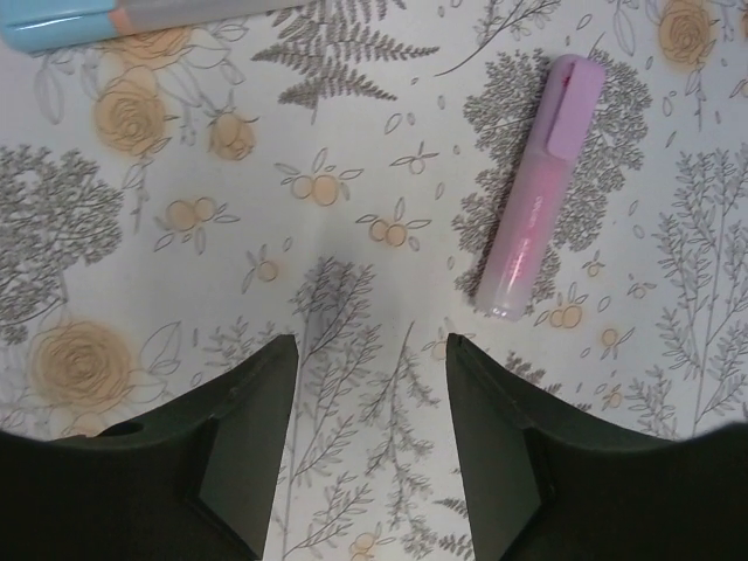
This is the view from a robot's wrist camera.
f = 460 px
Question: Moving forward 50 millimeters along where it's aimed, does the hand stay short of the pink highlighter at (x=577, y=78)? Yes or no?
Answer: yes

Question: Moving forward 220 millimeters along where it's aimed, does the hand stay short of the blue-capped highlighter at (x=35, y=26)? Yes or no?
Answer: no

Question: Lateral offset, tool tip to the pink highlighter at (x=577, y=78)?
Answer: right 86 millimeters

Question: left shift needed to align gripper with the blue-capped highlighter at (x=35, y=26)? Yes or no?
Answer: yes

